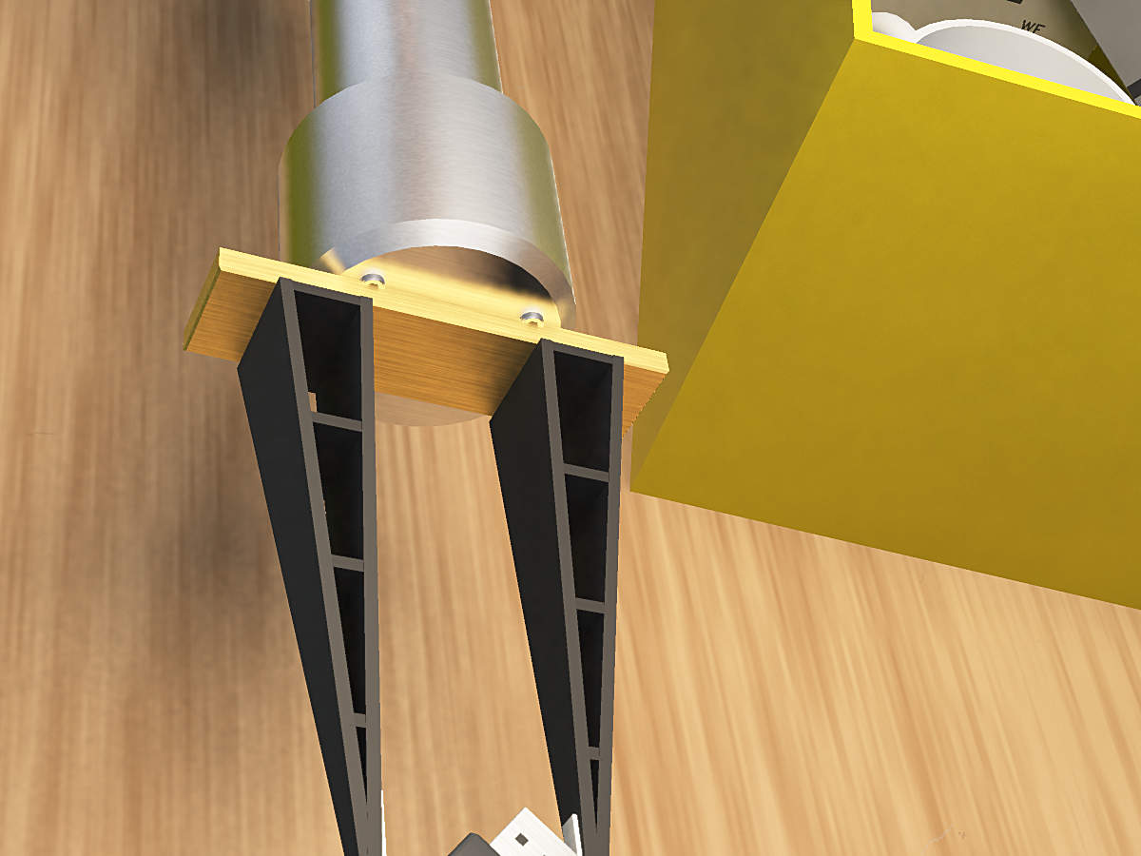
(1) Roughly how far is the point at 978,146 from the point at 1034,382 in the actual scene?
Solution: about 85 millimetres
(2) Roughly how far is the point at 881,484 from the point at 87,500 in the actual scene?
Solution: about 221 millimetres
(3) Roughly how far is the point at 479,386 from the point at 163,149 in the actual scene?
Solution: about 242 millimetres
(4) Tell which is farther away: the point at 479,386 or the point at 881,484.
Solution: the point at 881,484
(5) What's the distance to the point at 258,662 from the camera position?
Solution: about 475 millimetres
(6) Does the point at 163,149 or the point at 87,500 sit farther from the camera?
Solution: the point at 163,149
(7) Compute the depth of the point at 978,146 in camera coordinates.
Solution: about 444 millimetres
(8) Range to the point at 1034,382?
Solution: about 503 millimetres
